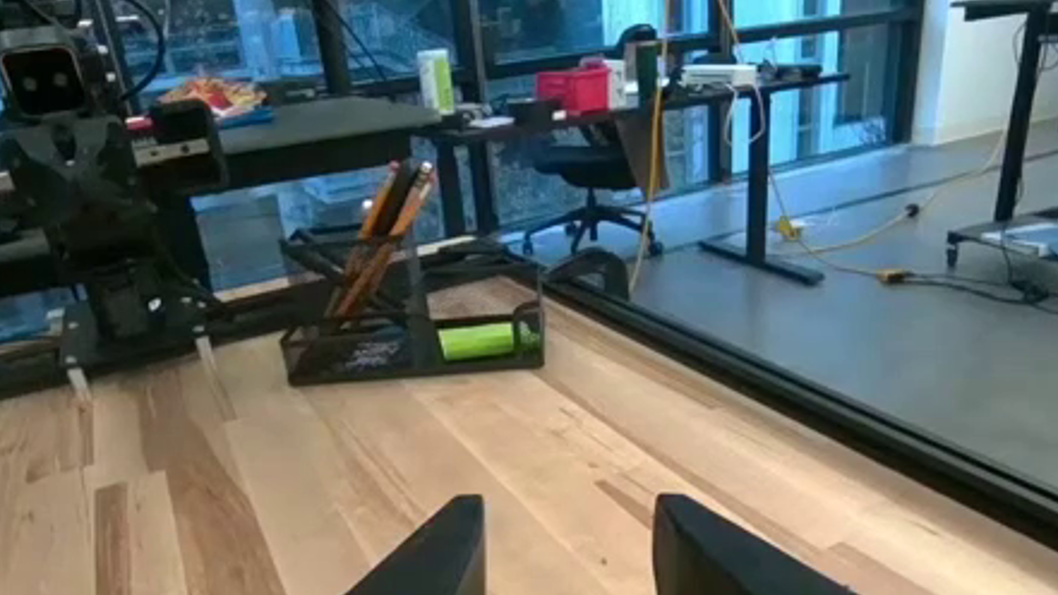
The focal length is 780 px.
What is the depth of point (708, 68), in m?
2.764
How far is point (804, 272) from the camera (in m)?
3.066
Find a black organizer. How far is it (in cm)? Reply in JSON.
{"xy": [377, 344], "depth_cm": 61.7}
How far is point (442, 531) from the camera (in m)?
0.091
